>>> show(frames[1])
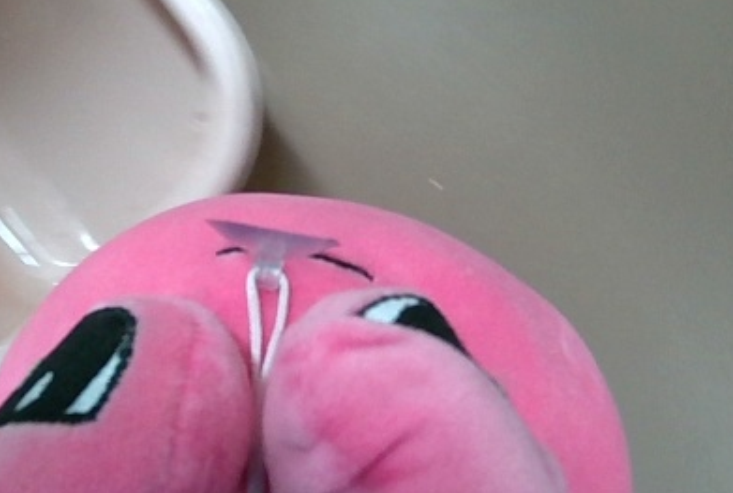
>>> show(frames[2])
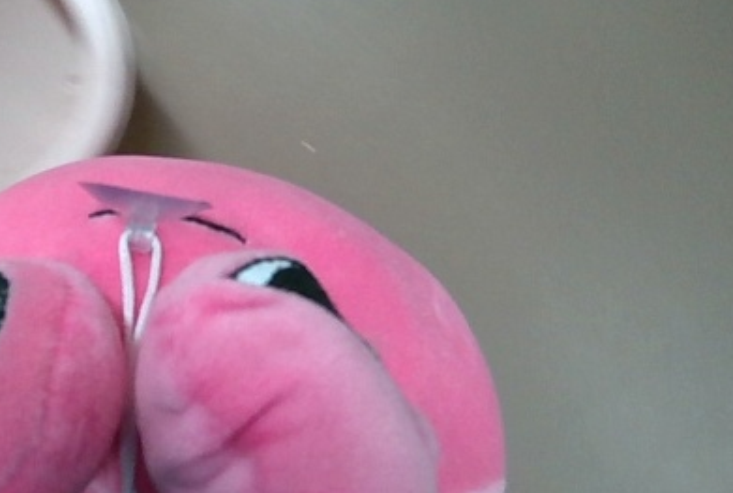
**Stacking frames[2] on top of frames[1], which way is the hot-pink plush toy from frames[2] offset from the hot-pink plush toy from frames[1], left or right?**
Left

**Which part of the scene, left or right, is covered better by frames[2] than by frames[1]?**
Right

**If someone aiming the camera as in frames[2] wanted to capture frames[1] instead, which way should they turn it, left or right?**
Left

